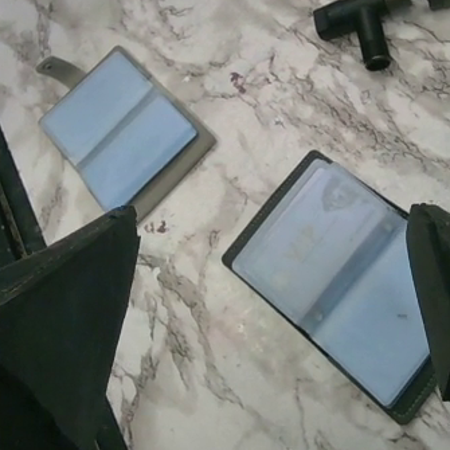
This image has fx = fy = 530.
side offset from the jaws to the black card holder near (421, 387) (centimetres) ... right by 7.7
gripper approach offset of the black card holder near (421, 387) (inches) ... 0.3
